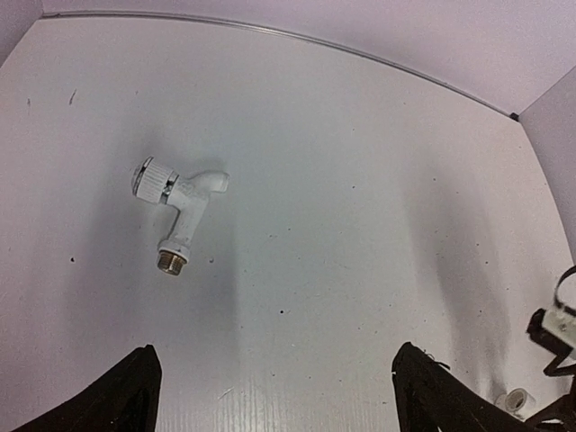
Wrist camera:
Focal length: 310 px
the ribbed white knob at (150, 179) from gripper fingertips (centimeters): 21
